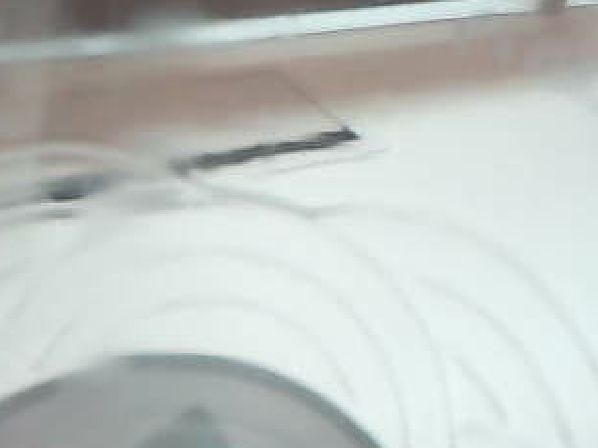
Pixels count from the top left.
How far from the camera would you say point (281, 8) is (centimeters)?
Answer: 59.9
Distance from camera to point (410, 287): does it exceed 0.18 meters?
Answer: yes
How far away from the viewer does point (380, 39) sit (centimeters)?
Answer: 65.8
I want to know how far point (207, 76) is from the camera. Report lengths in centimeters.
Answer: 55.1
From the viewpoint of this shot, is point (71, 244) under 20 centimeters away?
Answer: no
